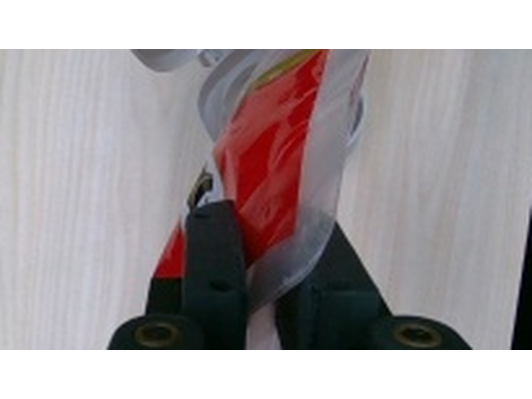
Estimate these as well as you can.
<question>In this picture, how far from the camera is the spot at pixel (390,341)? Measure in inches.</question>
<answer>3.0 in</answer>
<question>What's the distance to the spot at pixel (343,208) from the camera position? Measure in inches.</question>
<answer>14.8 in</answer>
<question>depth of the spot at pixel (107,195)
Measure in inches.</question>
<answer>15.3 in</answer>
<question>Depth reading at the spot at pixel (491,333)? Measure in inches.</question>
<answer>14.3 in</answer>
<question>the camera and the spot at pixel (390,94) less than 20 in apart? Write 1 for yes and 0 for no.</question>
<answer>1</answer>
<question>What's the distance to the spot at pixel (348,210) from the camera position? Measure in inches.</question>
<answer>14.8 in</answer>
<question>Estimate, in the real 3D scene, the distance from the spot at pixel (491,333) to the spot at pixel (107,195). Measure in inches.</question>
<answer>10.6 in</answer>
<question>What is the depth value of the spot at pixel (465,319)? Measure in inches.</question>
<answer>14.3 in</answer>
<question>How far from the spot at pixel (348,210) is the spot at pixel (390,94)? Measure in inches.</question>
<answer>3.1 in</answer>
